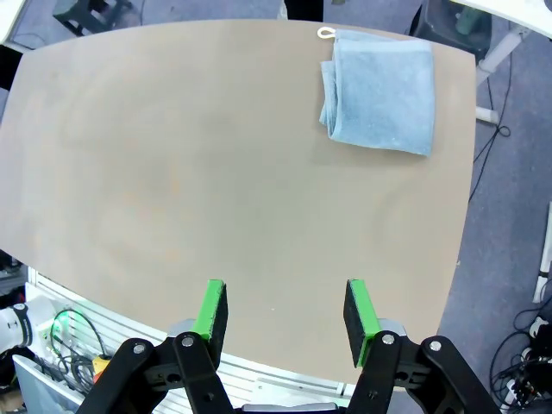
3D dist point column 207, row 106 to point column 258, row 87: 0.095 metres
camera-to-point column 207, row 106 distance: 0.513 metres
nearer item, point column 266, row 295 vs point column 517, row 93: Point column 266, row 295
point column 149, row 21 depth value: 1.548 metres
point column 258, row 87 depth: 0.496 metres
